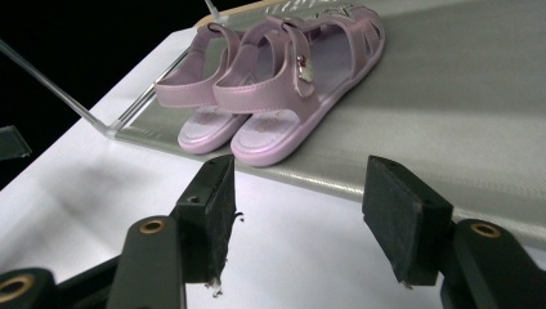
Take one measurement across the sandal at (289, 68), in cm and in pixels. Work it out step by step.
True size: about 8.2 cm
Opposite edges: (248, 30), (330, 107)
Size in pixels = sqrt((330 - 248)^2 + (107 - 30)^2) = 112 px
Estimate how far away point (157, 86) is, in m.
0.210
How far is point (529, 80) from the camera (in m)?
0.156
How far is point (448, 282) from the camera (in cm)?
6.7
